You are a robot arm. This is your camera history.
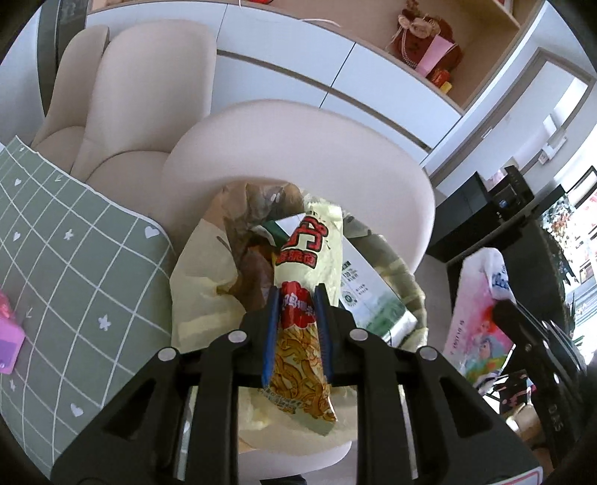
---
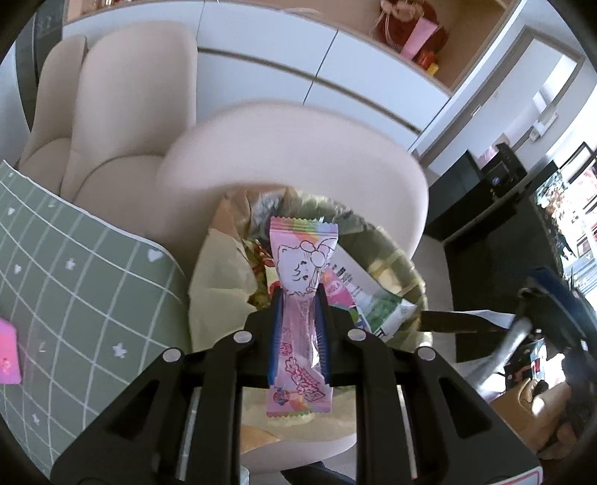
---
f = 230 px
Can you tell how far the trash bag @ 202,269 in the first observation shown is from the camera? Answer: 14.1 cm
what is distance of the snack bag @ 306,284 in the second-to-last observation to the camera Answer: 12.1 cm
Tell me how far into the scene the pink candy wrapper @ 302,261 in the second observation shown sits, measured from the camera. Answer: 11.6 cm
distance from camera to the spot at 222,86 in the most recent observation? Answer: 62.3 cm
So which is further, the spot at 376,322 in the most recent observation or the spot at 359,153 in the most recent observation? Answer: The spot at 359,153 in the most recent observation
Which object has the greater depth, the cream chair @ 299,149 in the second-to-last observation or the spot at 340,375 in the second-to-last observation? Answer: The cream chair @ 299,149 in the second-to-last observation
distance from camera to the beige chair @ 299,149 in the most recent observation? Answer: 21.9 cm
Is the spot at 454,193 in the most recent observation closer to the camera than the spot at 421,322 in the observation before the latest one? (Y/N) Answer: N
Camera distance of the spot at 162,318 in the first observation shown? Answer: 16.1 cm
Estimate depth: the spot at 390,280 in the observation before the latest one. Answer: 24.5 cm
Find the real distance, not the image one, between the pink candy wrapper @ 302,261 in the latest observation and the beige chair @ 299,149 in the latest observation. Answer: 14.4 cm
